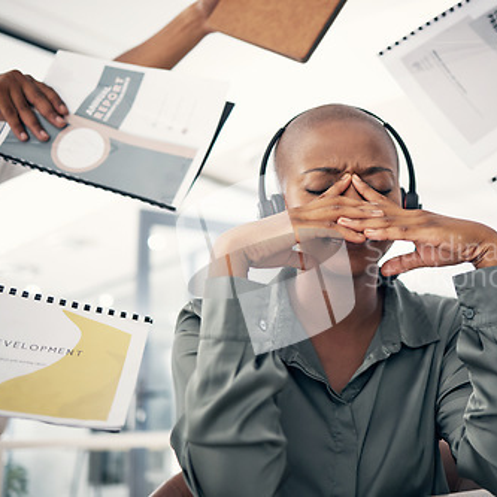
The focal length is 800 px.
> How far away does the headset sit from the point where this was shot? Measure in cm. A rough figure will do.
approx. 99 cm
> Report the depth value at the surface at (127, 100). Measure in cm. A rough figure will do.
approx. 100 cm
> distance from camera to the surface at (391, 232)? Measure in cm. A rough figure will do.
approx. 89 cm
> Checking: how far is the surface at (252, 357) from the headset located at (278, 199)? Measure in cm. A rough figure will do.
approx. 22 cm
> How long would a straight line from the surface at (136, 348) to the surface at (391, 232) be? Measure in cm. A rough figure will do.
approx. 34 cm
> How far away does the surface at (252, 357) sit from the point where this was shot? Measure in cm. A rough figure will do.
approx. 86 cm
